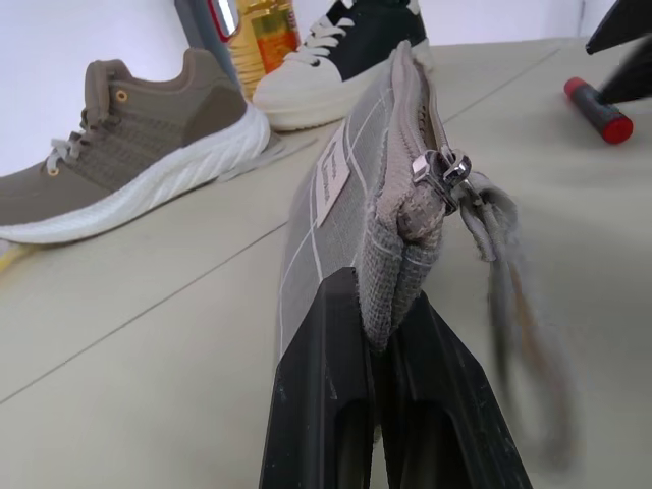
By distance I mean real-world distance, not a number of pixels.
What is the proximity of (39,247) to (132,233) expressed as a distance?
0.298 ft

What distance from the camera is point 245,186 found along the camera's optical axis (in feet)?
1.178

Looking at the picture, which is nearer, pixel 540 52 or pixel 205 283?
pixel 205 283

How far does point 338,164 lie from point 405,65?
0.042 metres

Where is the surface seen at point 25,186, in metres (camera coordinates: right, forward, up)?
(-0.255, 0.339, 0.051)

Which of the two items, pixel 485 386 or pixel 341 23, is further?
pixel 341 23

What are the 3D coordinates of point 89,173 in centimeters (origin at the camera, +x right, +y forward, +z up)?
(-19.6, 33.1, 6.1)

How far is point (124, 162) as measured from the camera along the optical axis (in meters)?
0.337

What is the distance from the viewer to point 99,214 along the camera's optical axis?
0.334m

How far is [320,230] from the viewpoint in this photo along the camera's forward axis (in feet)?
0.500

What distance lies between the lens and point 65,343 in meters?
0.230

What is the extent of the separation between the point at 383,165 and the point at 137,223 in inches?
12.75

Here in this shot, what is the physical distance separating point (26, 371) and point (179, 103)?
23.2 cm

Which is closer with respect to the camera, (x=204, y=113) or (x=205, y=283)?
(x=205, y=283)

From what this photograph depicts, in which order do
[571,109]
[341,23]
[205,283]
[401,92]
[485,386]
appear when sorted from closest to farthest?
[485,386] → [401,92] → [205,283] → [571,109] → [341,23]

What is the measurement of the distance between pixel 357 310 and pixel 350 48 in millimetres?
446

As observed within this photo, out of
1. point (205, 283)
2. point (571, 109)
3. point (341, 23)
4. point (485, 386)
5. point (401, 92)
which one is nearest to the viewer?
point (485, 386)

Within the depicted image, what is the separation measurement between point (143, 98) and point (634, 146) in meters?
0.363

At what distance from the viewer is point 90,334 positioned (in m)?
0.232

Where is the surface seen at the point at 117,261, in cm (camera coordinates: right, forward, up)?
(-15.6, 30.0, -1.1)

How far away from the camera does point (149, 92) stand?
0.329 metres

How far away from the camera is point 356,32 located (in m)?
0.453

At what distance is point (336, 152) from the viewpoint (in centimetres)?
16.4
